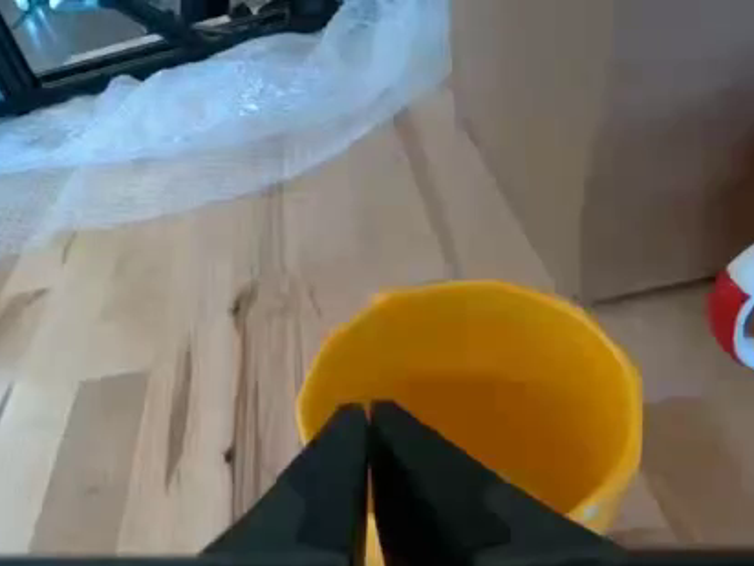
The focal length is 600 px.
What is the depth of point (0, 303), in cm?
43.3
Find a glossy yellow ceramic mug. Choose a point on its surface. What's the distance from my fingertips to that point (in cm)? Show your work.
Where the fingertips would meet: at (376, 433), depth ≈ 10.9 cm
Glossy yellow ceramic mug: at (485, 354), depth ≈ 18.9 cm
Forward = object depth - fingertip depth = 18.9 - 10.9 = 8.0 cm
Right of the fingertips ≈ 4.3 cm
Down from the fingertips ≈ -1.1 cm
Total distance = √(forward² + right² + down²) = √(8.0² + 4.3² + (-1.1)²) = 9.1 cm
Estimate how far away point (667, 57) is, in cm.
21.5
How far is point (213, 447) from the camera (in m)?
0.30
